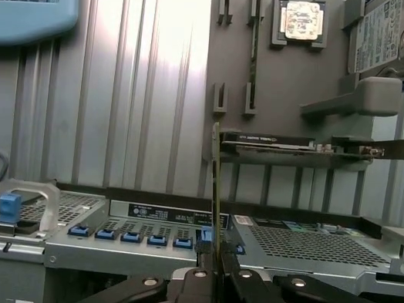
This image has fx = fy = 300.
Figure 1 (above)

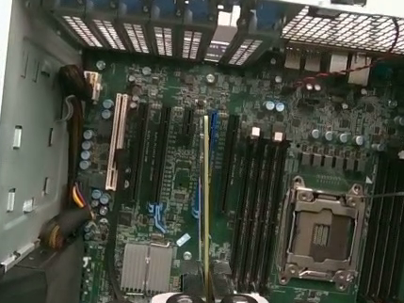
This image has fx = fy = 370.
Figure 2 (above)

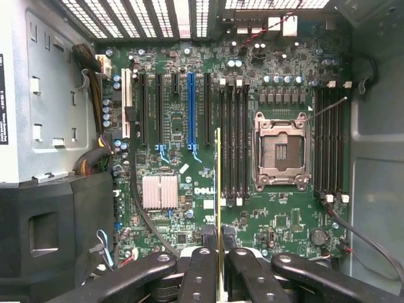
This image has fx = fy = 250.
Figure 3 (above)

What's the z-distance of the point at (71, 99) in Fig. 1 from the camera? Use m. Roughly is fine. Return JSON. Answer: {"result_m": 0.36}
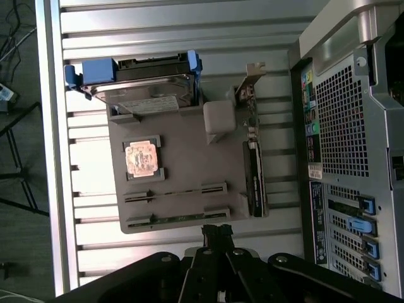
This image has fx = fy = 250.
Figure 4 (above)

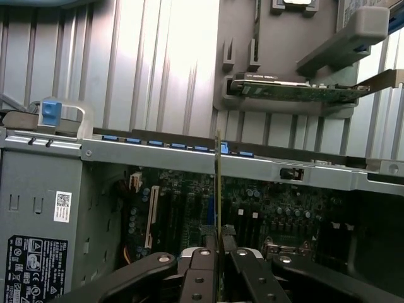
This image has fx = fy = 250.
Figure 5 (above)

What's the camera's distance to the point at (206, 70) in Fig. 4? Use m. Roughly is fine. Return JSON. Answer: {"result_m": 0.37}
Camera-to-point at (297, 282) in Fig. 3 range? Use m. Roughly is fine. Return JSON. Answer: {"result_m": 0.10}
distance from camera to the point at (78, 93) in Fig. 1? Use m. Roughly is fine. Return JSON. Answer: {"result_m": 0.37}
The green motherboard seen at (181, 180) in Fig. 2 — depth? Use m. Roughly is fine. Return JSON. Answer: {"result_m": 0.34}
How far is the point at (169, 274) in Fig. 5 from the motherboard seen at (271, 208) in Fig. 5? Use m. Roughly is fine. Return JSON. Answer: {"result_m": 0.29}
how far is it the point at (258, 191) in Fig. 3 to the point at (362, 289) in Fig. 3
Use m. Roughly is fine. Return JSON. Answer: {"result_m": 0.25}
